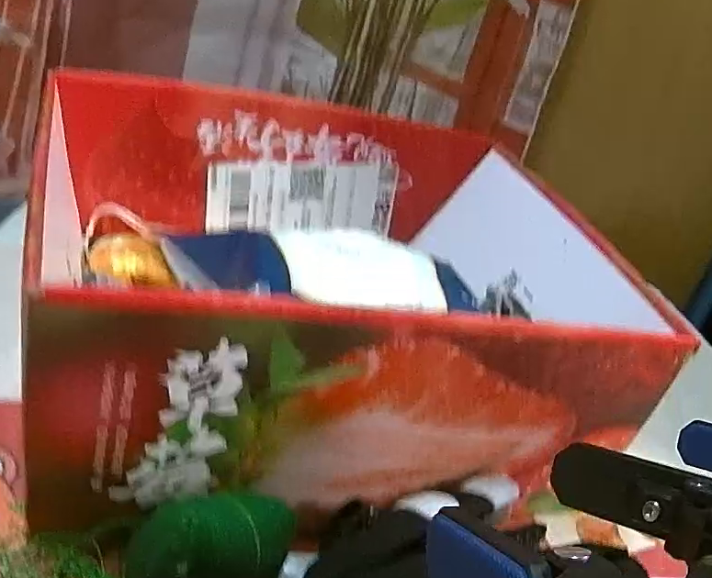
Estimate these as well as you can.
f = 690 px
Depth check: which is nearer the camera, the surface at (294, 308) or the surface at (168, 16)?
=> the surface at (294, 308)
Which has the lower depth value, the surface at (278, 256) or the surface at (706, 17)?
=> the surface at (278, 256)
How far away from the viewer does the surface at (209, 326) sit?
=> 0.210 meters
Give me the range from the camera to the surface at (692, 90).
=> 0.689 meters
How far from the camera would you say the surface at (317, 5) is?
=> 0.596 meters
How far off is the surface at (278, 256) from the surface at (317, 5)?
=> 0.378 meters
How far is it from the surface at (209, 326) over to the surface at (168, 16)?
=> 0.441 meters
